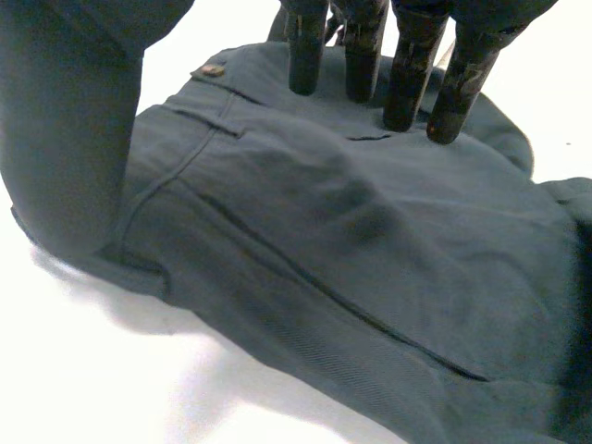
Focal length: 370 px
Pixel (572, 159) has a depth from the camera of 63.1 centimetres.
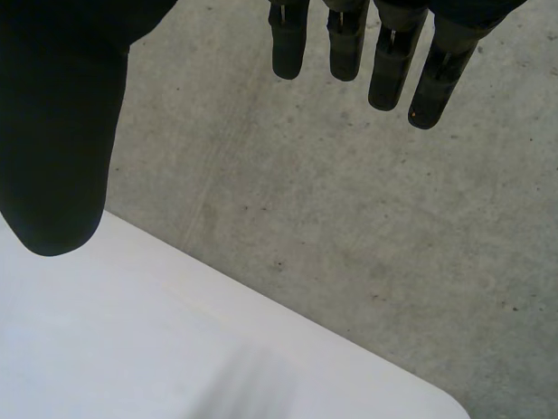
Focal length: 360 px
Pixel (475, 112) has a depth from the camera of 63.3 centimetres.
